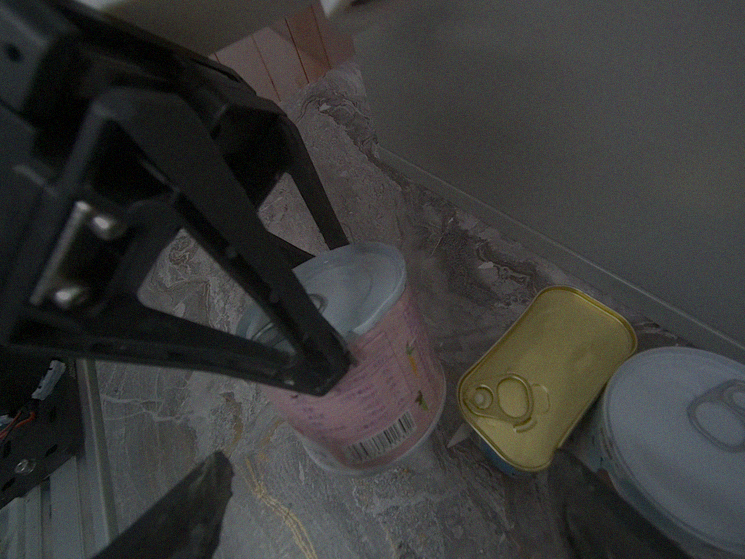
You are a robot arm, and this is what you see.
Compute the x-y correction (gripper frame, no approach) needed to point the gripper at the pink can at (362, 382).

7 millimeters to the left, then 12 millimeters up

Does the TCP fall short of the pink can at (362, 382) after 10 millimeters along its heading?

yes

